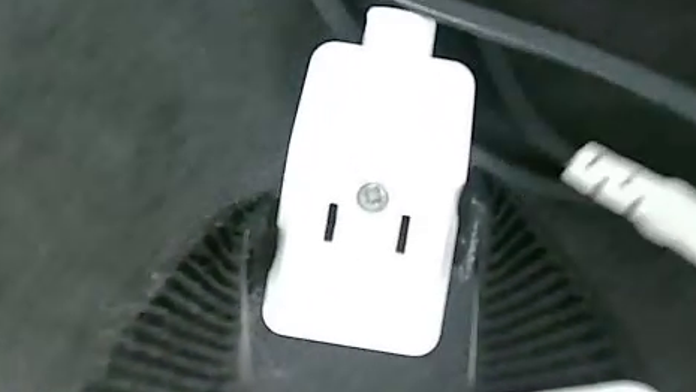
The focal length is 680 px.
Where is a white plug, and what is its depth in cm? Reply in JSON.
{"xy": [377, 160], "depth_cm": 11.7}
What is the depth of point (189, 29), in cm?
13.2
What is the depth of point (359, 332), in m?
0.12
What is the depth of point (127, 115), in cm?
14.0
